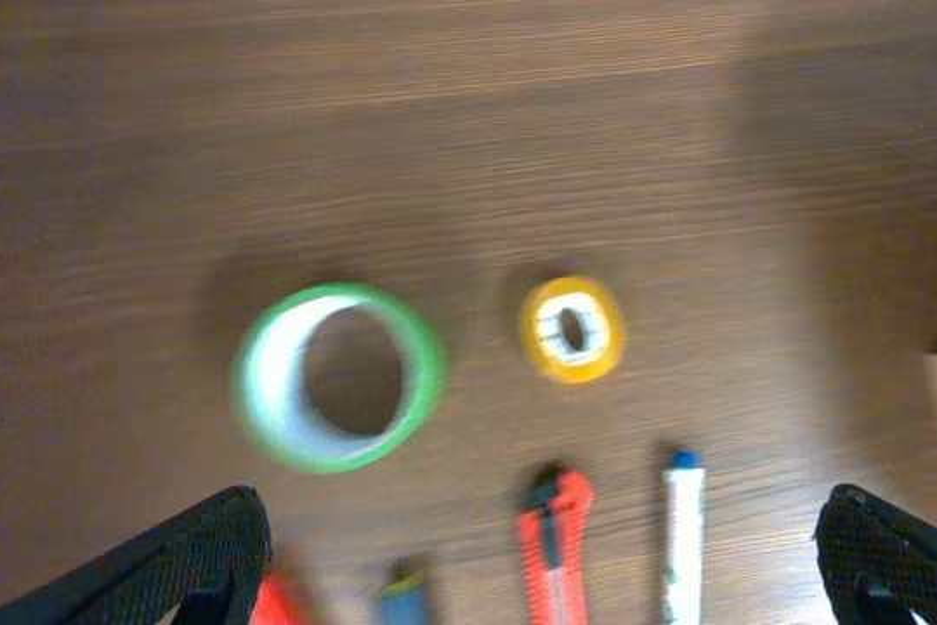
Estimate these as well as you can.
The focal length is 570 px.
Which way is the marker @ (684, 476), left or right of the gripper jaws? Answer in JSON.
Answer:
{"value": "right"}
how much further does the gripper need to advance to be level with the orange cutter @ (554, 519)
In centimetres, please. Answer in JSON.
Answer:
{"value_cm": 15.7}
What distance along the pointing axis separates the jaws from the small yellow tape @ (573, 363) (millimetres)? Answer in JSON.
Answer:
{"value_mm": 193}
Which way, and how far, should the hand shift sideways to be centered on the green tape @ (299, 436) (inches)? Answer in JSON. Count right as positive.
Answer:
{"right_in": -5.0}
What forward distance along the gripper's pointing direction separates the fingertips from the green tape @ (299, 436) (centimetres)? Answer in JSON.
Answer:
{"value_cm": 15.7}
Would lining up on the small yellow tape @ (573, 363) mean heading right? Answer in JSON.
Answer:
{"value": true}
